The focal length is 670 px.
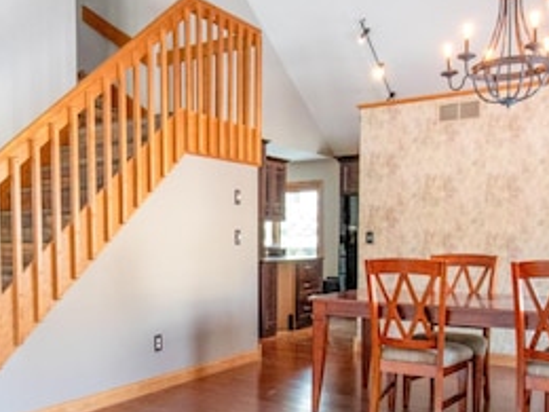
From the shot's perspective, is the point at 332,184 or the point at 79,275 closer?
the point at 79,275

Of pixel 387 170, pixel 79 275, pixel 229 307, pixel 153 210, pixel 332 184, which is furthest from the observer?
pixel 332 184

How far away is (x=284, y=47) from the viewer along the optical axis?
8.18 m

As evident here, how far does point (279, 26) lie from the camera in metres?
7.97

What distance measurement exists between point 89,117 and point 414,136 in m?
3.47

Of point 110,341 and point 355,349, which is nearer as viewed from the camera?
point 110,341

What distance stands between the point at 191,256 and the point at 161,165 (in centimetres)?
77

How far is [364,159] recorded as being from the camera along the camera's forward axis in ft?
22.4

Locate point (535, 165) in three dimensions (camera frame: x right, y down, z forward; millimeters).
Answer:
(2136, -297, 6123)

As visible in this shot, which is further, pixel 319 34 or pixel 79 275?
pixel 319 34

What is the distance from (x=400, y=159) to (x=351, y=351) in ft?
6.15

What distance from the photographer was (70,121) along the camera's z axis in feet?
12.8

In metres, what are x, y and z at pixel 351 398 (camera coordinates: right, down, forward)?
(0.52, 1.33, 4.61)

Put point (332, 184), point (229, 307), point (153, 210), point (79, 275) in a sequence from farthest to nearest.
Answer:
point (332, 184) > point (229, 307) > point (153, 210) > point (79, 275)

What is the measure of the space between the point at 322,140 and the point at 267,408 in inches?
220

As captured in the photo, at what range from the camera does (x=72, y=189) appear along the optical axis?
3952mm

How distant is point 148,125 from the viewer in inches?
188

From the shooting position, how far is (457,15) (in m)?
7.06

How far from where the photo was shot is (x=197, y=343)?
5199 mm

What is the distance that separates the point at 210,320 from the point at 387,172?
2.39 metres

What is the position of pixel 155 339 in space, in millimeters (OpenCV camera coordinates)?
(-870, 969, 4701)

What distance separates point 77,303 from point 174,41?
83.6 inches

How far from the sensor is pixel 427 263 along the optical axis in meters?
3.79
